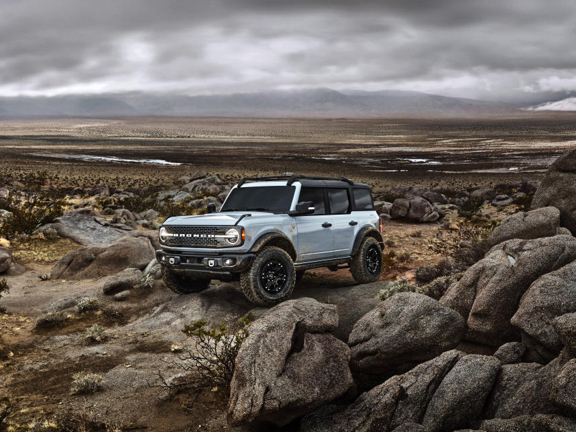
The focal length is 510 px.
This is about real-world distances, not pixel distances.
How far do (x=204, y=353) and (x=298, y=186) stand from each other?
15.0ft

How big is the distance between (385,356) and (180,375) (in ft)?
9.42

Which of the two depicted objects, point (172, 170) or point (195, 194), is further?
point (172, 170)

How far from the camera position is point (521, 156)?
78.6 metres

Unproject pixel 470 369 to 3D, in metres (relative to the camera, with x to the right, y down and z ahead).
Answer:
(1.93, 1.63, 5.46)

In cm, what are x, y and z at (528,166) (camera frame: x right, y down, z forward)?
(2902, -594, 6232)

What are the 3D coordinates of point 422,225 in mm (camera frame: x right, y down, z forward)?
(6262, 422, 23939)

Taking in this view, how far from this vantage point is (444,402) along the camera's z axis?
17.2ft

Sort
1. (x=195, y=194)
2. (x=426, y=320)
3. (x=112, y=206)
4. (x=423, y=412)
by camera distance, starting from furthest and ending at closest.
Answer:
(x=195, y=194), (x=112, y=206), (x=426, y=320), (x=423, y=412)

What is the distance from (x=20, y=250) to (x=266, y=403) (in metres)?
13.9

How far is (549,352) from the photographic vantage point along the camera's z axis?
5.82 m

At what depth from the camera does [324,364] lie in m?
5.92

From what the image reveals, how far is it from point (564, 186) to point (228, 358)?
9.25 metres

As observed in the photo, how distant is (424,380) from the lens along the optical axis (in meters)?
5.42

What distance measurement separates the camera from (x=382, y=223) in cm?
2417

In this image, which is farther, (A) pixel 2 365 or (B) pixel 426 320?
(A) pixel 2 365

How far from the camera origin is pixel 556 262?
6.97 metres

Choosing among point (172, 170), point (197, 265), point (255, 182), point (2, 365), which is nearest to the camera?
point (2, 365)

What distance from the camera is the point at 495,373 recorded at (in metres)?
5.54

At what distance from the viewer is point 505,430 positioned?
467 cm

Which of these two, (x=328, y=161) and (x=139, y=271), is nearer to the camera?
(x=139, y=271)

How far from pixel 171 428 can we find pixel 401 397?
2.59m

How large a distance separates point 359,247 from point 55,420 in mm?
7490
